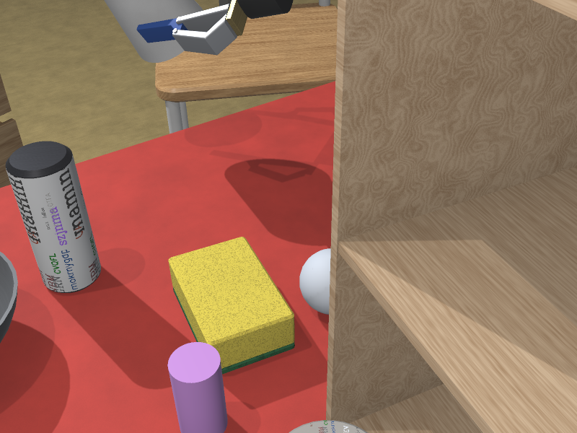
- I want to know how far the cylinder at pixel (x=198, y=388) is from the camera. Report lengths in centimeters.
- about 44.3 cm
- how far is it the cylinder at pixel (x=198, y=388) to the can at pixel (x=55, y=215)
Report lengths in centimeters.
- about 20.7 cm
- Which is further into the scene, the can at pixel (x=55, y=215) or pixel (x=195, y=392)?
- the can at pixel (x=55, y=215)
- I need to know which is nearer the camera, pixel (x=533, y=155) or the sponge at pixel (x=232, y=303).
- pixel (x=533, y=155)
- Where along the depth axis is pixel (x=287, y=2), counting from the camera, in centimeters?
- about 62.6 cm
- Tell me the distance between the camera and pixel (x=110, y=99). Report lengths in centimeters.
- about 224.9 cm
- How much more remote from the camera is pixel (x=60, y=125) than pixel (x=233, y=57), in centimeters?
- about 71.0 cm
